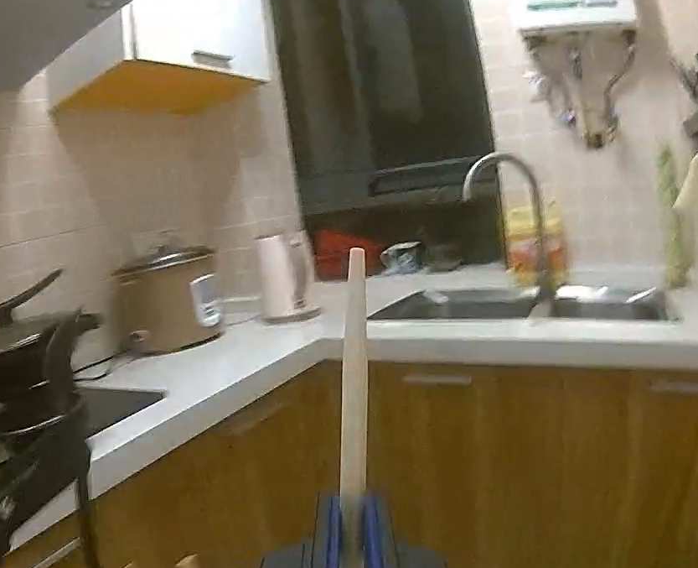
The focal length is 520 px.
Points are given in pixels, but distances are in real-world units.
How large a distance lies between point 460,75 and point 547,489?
1.20 meters

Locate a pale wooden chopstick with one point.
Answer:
(353, 377)

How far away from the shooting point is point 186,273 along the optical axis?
47.40 inches

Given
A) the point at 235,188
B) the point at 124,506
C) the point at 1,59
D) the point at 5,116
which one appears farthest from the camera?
the point at 235,188

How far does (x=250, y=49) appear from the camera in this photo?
1352 mm

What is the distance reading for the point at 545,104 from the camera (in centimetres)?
134.2

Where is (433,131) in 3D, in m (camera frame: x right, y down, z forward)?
(0.261, -0.489, 1.575)

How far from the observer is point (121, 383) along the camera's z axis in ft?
3.21

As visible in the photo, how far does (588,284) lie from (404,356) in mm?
638

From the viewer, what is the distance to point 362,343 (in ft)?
0.47

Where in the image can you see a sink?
[523,305]

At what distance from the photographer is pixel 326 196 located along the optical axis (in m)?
1.78

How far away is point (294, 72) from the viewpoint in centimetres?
177.8

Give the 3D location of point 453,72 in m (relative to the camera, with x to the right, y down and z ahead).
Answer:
(0.318, -0.672, 1.505)

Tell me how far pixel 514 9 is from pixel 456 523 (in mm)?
1314

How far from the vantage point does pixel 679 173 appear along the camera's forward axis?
1.18 meters

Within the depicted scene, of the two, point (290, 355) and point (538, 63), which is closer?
point (290, 355)

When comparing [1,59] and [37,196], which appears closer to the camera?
[1,59]

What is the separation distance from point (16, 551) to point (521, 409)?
89.5 cm
